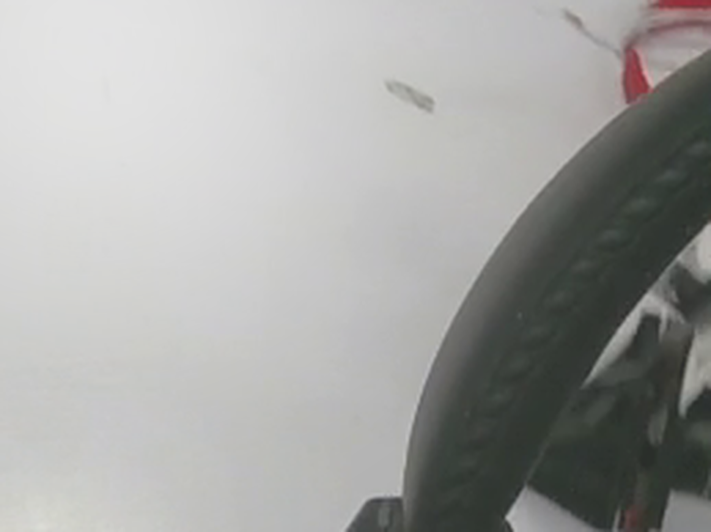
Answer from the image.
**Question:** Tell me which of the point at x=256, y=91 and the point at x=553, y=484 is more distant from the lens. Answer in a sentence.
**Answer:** The more distant is the point at x=256, y=91.

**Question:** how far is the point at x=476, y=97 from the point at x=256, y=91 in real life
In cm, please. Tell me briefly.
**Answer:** 13.4 cm

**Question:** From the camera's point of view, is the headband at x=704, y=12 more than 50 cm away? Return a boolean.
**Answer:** true

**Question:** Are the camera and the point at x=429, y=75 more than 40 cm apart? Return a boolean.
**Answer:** true

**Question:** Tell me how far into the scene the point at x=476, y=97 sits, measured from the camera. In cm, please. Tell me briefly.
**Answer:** Maybe 68.0 cm.

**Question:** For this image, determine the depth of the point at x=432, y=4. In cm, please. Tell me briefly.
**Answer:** Estimated at 69.8 cm.

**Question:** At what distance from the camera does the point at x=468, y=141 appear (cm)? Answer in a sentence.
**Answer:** It's roughly 66.9 cm from the lens.

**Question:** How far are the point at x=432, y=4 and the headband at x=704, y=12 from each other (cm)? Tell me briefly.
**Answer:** Estimated: 18.0 cm.

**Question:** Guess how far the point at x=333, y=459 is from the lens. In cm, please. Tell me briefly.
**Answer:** 57.8 cm, roughly.

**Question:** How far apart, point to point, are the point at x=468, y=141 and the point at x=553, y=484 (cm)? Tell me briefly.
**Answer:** Best guess: 22.9 cm.

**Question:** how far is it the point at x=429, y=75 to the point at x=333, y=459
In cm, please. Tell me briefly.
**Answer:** Looks like 24.8 cm.

